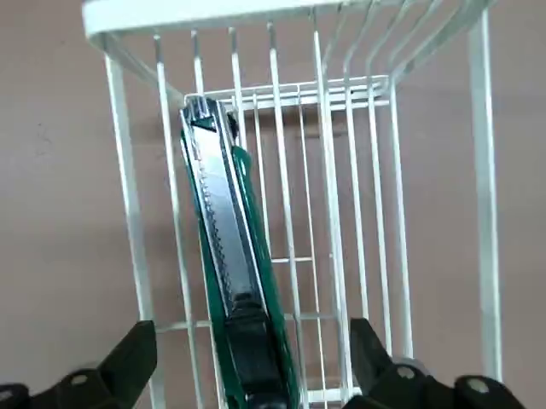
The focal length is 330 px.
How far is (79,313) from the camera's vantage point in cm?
32.4

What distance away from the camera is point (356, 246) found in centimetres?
31.4

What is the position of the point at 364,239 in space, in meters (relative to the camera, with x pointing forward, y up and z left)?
(0.314, -0.032, -0.086)

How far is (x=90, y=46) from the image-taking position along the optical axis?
305 millimetres

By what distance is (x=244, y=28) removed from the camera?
11.88 inches

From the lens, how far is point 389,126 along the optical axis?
30.4 cm

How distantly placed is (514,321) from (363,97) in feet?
0.859

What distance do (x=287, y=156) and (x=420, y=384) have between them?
23.7cm

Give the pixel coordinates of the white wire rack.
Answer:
(328, 197)

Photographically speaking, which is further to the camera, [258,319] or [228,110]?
[228,110]

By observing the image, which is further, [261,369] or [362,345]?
[261,369]

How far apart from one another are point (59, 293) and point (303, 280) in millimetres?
240

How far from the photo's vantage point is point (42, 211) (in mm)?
317

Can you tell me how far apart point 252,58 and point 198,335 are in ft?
0.888

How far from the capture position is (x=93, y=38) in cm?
14.0

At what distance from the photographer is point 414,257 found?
31.5cm

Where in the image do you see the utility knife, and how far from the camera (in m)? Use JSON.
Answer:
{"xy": [226, 273], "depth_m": 0.158}

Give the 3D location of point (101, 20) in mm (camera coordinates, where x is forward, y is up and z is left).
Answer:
(133, 76, 70)

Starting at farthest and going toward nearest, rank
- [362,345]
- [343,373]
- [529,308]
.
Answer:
[529,308], [343,373], [362,345]
